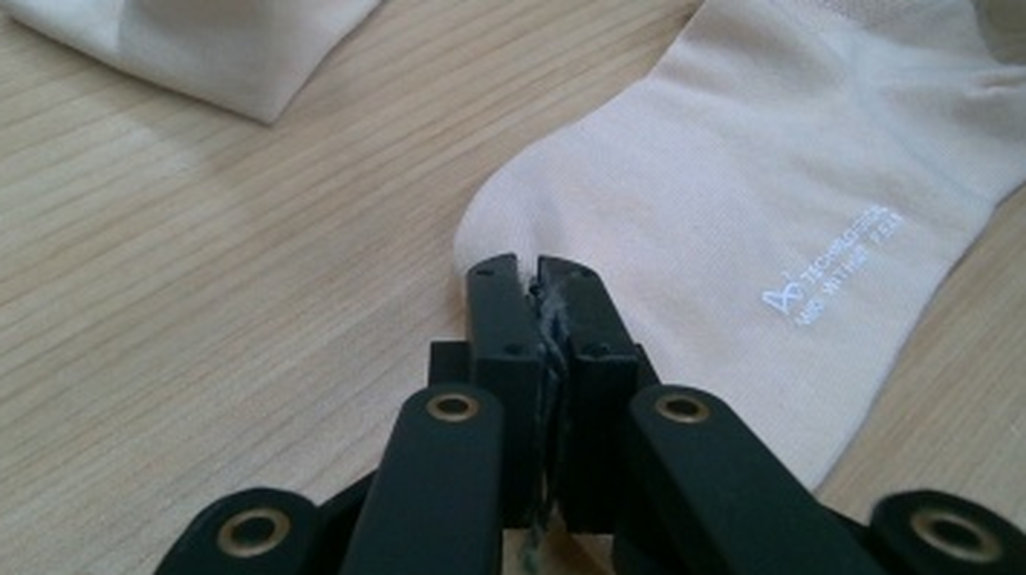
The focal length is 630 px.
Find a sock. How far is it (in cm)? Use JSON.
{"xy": [773, 192], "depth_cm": 13.9}
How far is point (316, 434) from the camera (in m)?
0.108
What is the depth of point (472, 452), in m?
0.064
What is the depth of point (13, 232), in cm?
12.5
